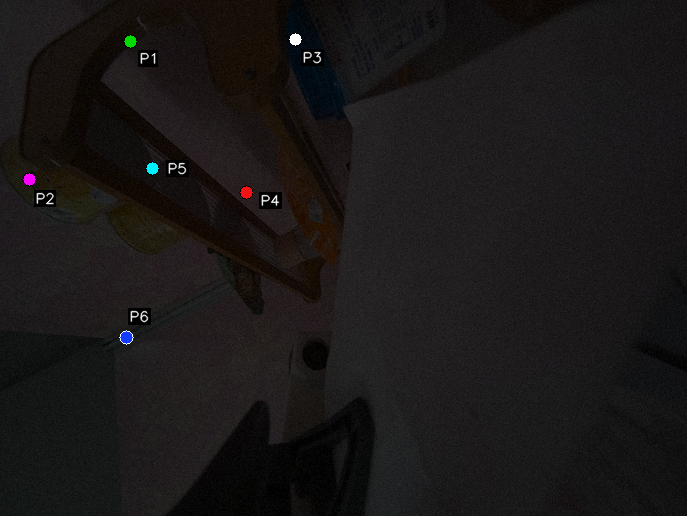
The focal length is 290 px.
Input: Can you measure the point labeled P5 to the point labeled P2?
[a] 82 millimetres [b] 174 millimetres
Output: a
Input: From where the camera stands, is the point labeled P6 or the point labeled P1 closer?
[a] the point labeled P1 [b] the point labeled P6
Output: a
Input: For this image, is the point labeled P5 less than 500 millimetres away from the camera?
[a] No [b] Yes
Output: b
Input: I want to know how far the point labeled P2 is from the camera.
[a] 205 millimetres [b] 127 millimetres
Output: a
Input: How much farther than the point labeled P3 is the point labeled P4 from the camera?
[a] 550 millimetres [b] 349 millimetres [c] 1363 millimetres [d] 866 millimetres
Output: b
